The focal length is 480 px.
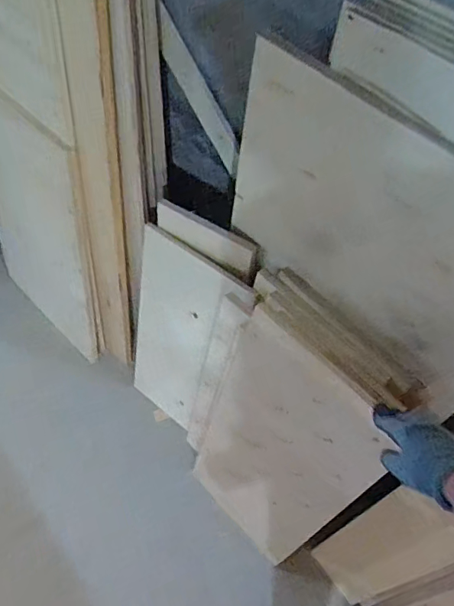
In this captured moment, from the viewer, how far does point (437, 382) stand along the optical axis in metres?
0.72

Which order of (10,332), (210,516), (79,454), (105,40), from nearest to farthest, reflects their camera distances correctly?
(105,40) < (210,516) < (79,454) < (10,332)

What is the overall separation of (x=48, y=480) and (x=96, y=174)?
0.86 meters

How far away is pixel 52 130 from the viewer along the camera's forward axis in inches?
35.49

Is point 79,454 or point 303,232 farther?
point 79,454

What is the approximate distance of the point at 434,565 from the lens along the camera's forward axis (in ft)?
2.71

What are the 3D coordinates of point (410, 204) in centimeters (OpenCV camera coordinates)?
(23.0, -12.3, 59.7)

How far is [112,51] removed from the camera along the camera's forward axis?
712mm

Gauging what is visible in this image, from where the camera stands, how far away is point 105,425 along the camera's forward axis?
1.31 m

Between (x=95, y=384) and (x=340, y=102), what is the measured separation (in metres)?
1.05

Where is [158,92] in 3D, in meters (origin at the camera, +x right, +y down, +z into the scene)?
(-0.128, -0.391, 0.886)

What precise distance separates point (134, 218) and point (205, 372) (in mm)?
356

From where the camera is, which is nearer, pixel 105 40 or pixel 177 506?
pixel 105 40

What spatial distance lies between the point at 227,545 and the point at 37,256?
2.901 ft

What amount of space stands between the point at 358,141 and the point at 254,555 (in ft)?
3.11

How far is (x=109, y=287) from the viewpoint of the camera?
45.30 inches

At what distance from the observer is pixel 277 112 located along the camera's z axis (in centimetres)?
69.1

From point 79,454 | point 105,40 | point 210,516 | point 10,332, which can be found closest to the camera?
point 105,40

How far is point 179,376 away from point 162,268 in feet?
1.00

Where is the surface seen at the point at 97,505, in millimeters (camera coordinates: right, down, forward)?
(-338, 527, 1239)

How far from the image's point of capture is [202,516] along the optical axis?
1.15m

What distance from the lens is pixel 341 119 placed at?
2.036ft

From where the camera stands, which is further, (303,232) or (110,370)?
(110,370)
